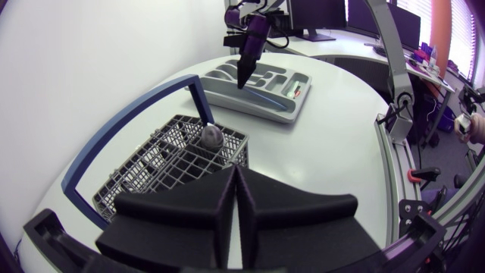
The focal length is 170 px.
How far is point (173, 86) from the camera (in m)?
0.190
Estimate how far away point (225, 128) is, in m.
0.258
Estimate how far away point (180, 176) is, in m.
0.198
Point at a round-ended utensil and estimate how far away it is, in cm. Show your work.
Location: (211, 136)
Endpoints: (201, 130), (223, 145)
Apparent span = √((223 - 201)² + (145 - 130)²) = 27 px
Physical span ≈ 3.4 cm
Depth = focal length · physical span / apparent span = 170 · 3.4 / 27 = 21.4 cm
